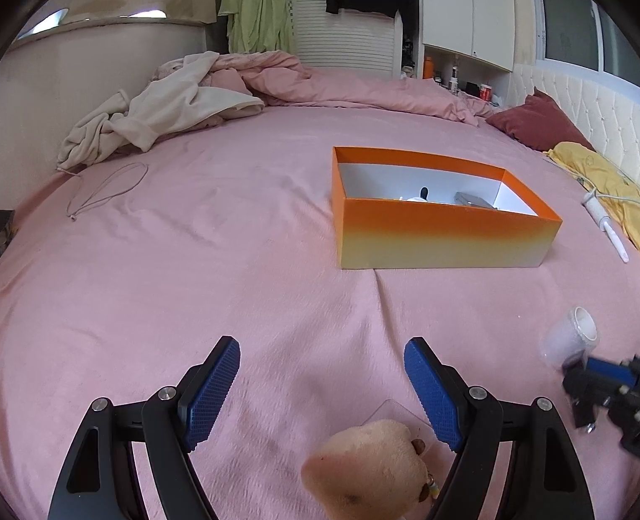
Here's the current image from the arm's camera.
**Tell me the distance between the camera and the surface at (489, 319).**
The depth is 167 mm.

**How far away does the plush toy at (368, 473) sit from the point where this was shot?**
Its depth is about 77 mm.

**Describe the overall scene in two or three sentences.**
A bed with a pink sheet fills most of the view, with rumpled bedding, pillows and several small objects on it. Black gripper jaws with blue pads reach in from the bottom edge. White cabinets and a window are visible in the background.

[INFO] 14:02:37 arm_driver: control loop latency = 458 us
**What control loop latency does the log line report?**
458 us

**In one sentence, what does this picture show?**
It shows a robot gripper's view over a pink-sheeted bed with household items scattered on it.

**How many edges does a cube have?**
A cube has 12 edges.

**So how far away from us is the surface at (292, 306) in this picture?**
I'd estimate 179 mm.

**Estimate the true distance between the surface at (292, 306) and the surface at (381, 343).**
Just about 66 mm.

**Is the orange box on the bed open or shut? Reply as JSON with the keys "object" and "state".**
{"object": "orange box", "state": "open"}

